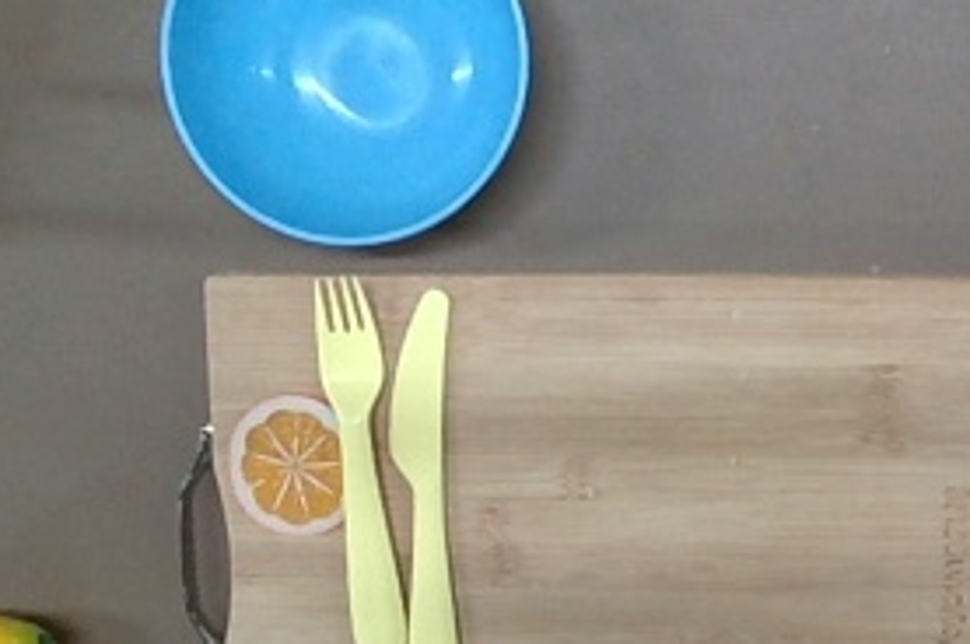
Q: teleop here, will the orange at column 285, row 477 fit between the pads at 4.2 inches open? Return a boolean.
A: true
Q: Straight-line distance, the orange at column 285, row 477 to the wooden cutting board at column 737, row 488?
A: about 7.2 inches
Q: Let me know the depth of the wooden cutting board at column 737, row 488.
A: about 21.4 inches
